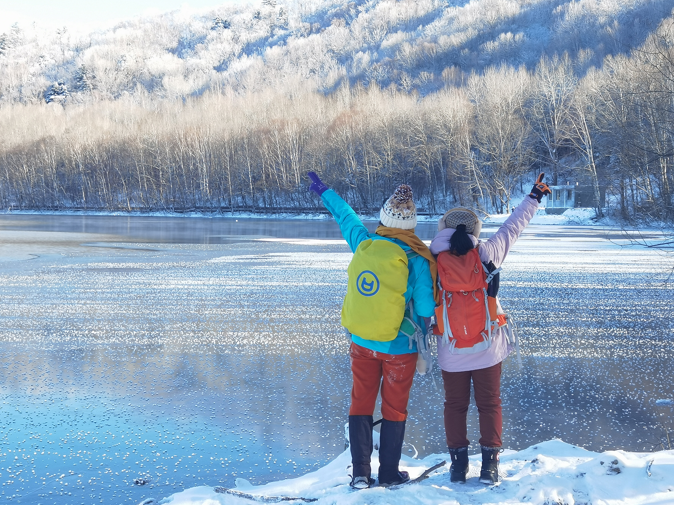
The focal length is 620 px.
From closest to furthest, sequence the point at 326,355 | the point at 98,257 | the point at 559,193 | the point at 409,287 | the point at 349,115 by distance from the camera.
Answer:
1. the point at 409,287
2. the point at 326,355
3. the point at 98,257
4. the point at 559,193
5. the point at 349,115

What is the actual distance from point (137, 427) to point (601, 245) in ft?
67.9

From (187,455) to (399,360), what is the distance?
80.7 inches

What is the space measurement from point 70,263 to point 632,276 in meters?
14.0

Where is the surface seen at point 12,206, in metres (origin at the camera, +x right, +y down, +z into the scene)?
(-36.83, -5.20, 69.23)

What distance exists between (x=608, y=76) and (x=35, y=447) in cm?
4061

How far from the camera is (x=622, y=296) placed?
1143cm

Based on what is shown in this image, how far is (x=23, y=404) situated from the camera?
563 cm

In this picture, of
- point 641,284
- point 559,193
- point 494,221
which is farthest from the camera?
point 559,193

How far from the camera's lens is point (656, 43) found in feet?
39.2

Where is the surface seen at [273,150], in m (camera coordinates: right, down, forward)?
(-6.13, -9.84, 59.82)

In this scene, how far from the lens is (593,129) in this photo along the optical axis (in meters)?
46.1

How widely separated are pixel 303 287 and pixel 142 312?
3.56 metres

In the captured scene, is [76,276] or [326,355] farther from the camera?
[76,276]

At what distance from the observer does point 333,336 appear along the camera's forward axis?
27.5ft

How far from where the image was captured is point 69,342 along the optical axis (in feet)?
26.1

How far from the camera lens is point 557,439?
4518mm

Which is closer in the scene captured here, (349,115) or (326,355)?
(326,355)

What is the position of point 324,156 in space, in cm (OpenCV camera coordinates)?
(-118, -892, 5767)

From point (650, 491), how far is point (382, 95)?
60759 millimetres

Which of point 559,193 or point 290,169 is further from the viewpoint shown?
point 290,169

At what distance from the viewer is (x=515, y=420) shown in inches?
209

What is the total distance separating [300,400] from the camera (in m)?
5.84
